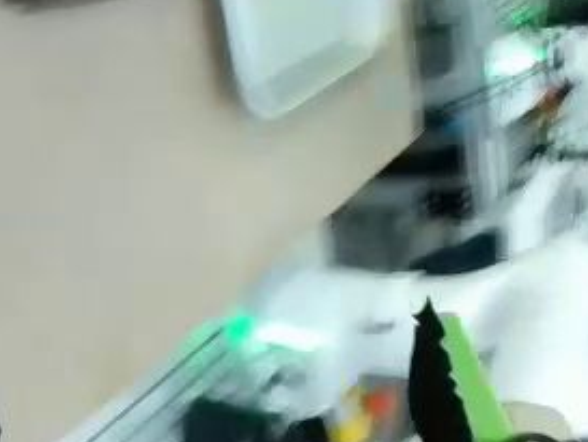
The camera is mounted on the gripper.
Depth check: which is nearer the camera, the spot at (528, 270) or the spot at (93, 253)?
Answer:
the spot at (93, 253)
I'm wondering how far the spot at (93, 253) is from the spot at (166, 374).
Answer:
345 mm
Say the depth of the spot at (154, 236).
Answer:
551 mm
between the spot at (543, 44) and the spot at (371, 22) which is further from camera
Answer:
the spot at (543, 44)
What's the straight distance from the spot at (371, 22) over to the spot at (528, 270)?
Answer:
347 mm
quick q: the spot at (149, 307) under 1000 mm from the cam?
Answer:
yes
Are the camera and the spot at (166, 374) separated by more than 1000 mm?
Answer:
no
